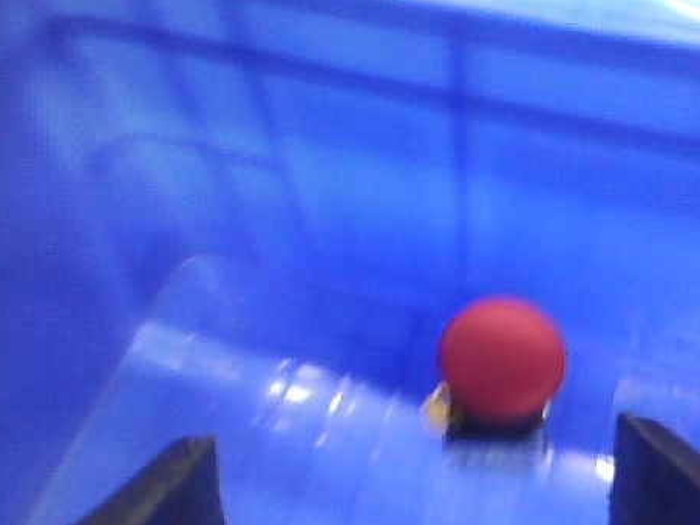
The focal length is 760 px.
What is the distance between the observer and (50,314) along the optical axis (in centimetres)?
27.6

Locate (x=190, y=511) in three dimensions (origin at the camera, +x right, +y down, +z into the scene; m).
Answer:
(-0.021, 0.033, 0.103)

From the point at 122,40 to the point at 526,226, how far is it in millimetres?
136

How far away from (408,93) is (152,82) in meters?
0.089

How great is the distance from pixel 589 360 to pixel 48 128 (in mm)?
210

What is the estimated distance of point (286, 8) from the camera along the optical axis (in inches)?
7.90

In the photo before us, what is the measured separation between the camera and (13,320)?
259 millimetres

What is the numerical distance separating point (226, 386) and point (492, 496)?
0.369ft

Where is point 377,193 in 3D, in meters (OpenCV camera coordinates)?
(0.009, -0.023, 0.255)

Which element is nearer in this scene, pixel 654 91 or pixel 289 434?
pixel 654 91

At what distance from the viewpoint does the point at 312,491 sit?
281 mm

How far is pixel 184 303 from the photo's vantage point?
1.083 feet

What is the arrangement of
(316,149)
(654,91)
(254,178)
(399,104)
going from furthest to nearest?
(254,178) > (316,149) > (399,104) > (654,91)

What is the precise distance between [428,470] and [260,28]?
0.165 meters

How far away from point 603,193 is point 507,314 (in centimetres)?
4.5

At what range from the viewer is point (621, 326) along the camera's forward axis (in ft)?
0.882

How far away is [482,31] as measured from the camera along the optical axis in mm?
183

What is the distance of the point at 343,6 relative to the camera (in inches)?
7.58

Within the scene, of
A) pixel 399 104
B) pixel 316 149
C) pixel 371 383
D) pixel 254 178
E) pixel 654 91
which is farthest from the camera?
pixel 371 383

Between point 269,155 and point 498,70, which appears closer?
point 498,70

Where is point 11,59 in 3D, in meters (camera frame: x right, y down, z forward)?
(-0.098, -0.059, 0.232)

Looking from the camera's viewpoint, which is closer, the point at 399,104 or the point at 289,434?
the point at 399,104

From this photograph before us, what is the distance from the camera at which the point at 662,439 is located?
10.1cm
